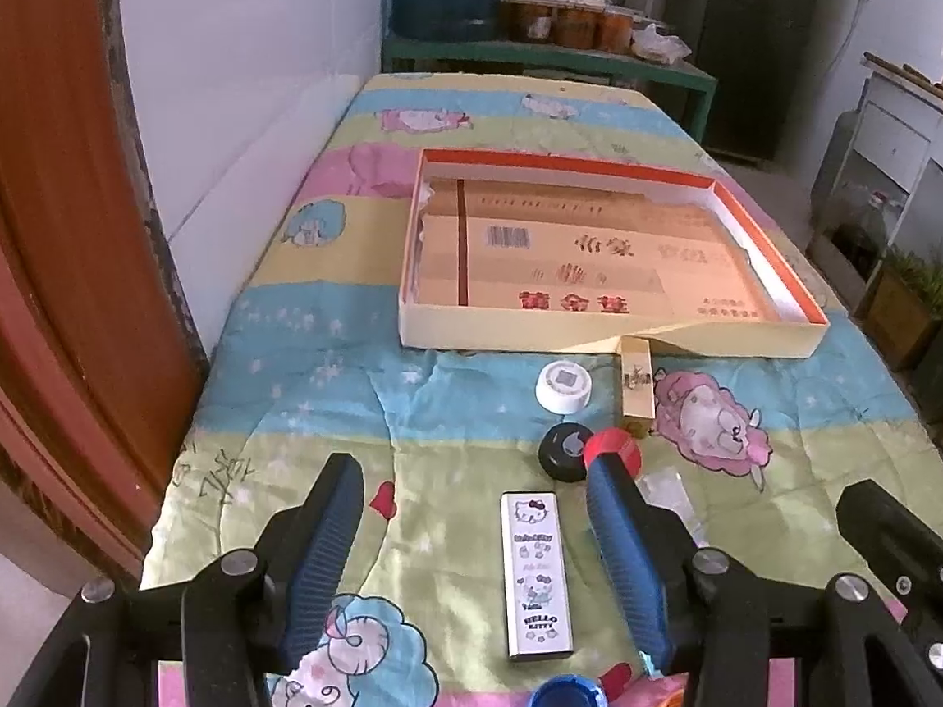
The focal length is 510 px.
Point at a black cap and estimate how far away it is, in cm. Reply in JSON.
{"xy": [563, 450], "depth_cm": 23.7}
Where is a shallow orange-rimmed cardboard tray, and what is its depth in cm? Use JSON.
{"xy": [803, 339], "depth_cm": 30.1}
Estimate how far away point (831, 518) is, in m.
0.218
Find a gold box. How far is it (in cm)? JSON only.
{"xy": [635, 384], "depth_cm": 26.5}
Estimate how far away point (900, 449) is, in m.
0.254
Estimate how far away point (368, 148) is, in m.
0.512
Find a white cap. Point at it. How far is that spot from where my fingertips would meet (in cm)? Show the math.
Where the fingertips would meet: at (475, 464), depth ≈ 13.1 cm
White cap: at (565, 386), depth ≈ 26.6 cm
Ahead = object depth - fingertip depth = 26.6 - 13.1 = 13.5 cm
Right of the fingertips ≈ 4.8 cm
Down from the fingertips ≈ -0.6 cm
Total distance = √(ahead² + right² + down²) = √(13.5² + 4.8² + (-0.6)²) = 14.3 cm
